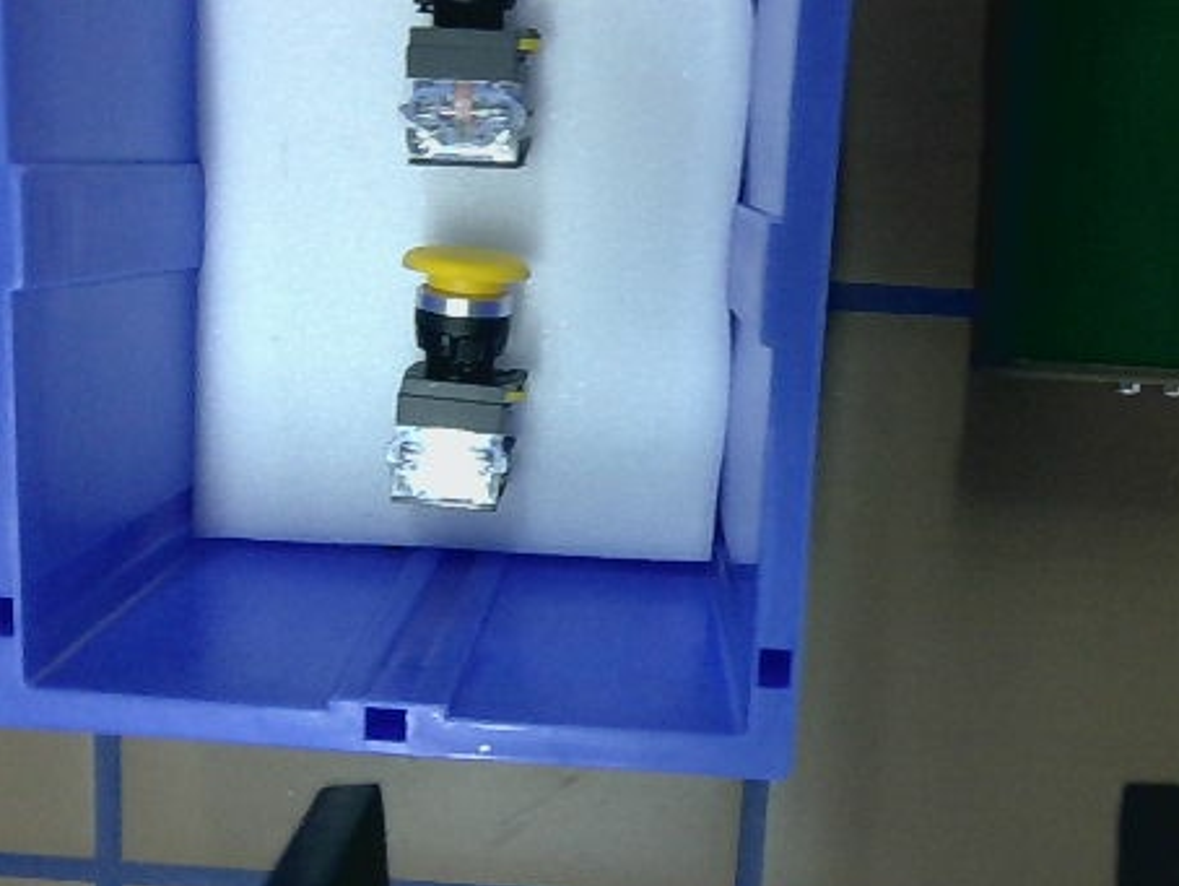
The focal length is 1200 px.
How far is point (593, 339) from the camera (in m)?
0.392
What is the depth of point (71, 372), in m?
0.311
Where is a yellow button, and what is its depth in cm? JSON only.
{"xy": [458, 268], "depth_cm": 35.9}
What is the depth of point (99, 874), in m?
0.452
